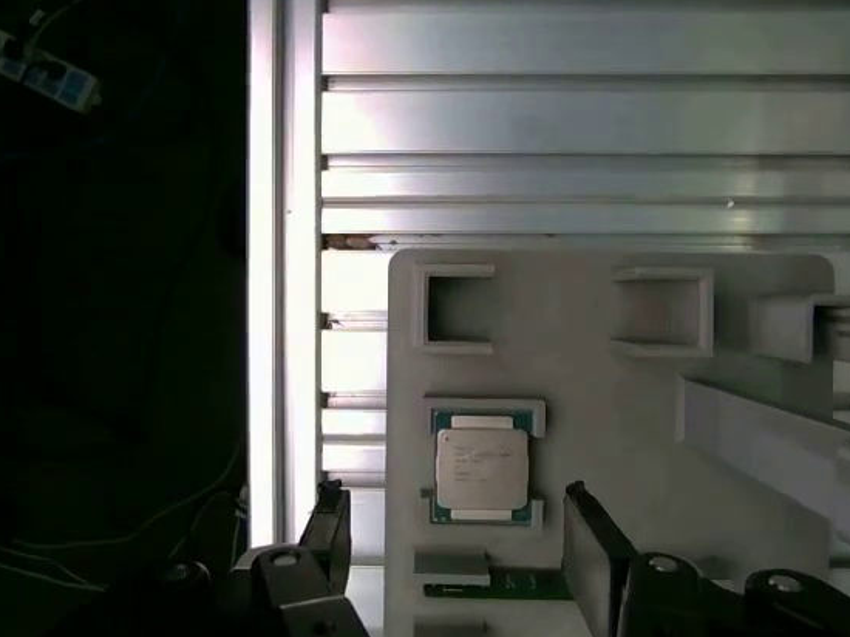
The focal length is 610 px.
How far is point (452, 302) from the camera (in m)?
0.300
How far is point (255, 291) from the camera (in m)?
0.307
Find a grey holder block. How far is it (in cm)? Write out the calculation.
Pixel: (665, 313)
Edge pixels: (662, 268), (662, 357)
Apparent size = 357 - 268 = 89 px
Physical size: about 3.9 cm
Distance from the camera = focal length * physical size / apparent size = 610 * 3.9 / 89 = 26.7 cm
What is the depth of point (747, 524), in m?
0.297
